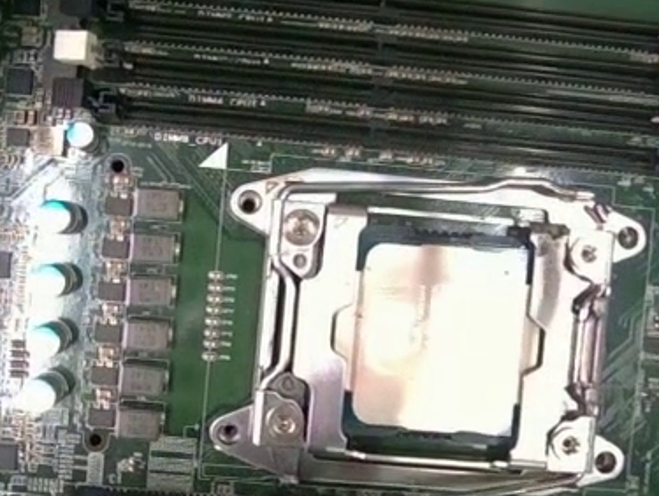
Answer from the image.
Relative to the camera, the spot at pixel [113, 80] sits at a depth of 160 mm.
The distance from the spot at pixel [245, 166] to the spot at pixel [475, 431] is 85 mm.
The distance from the spot at pixel [320, 55] to the spot at pixel [259, 34] is 16 mm.
